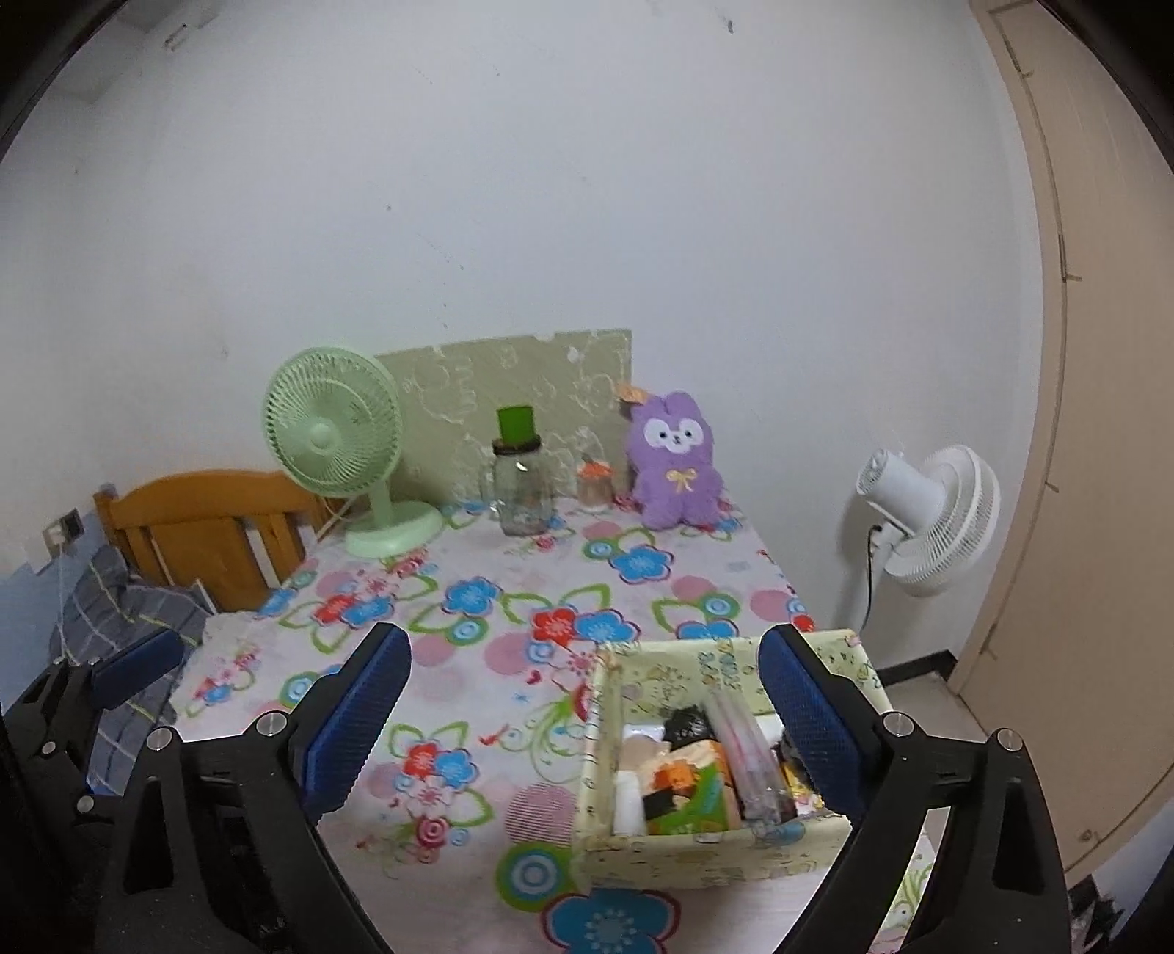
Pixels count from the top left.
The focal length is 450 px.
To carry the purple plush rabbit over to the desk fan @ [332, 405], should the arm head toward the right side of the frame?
No

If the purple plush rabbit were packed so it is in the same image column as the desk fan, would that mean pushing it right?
No

